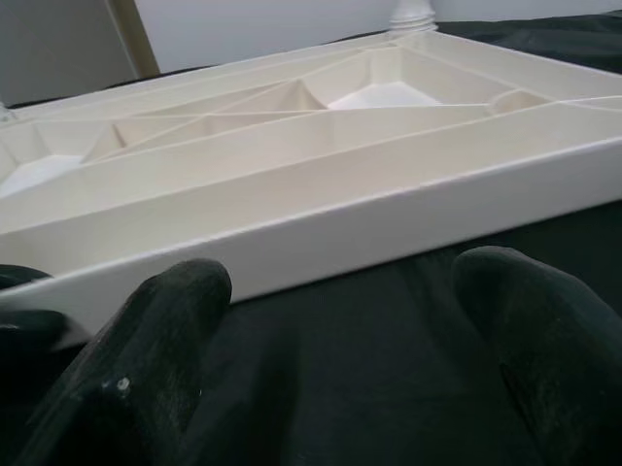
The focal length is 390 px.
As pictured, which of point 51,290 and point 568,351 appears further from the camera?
point 51,290

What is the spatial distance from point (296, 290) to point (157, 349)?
0.317ft

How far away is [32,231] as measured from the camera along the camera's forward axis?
0.500 feet

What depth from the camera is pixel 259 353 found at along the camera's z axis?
139 mm

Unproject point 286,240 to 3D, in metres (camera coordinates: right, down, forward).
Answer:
(-0.008, 0.004, 0.144)

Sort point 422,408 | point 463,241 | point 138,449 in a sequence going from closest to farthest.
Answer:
1. point 138,449
2. point 422,408
3. point 463,241

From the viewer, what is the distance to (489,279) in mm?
84

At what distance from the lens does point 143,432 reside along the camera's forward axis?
6.1 cm

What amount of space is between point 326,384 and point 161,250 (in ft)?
0.226

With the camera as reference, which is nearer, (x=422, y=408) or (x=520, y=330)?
(x=520, y=330)

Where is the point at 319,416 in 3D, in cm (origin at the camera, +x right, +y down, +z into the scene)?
(0.3, 5.7, 11.8)

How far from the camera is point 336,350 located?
13.6 cm

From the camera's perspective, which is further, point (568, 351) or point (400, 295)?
point (400, 295)

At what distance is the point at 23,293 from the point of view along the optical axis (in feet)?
0.412

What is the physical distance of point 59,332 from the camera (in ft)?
0.428

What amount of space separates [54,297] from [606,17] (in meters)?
0.585

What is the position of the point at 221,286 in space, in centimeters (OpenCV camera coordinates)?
(-2.1, 1.4, 9.2)

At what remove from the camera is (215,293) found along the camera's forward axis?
3.46 inches

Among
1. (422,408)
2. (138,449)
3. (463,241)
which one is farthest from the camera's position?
(463,241)

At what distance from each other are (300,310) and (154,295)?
86 millimetres

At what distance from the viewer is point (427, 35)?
15.32 inches
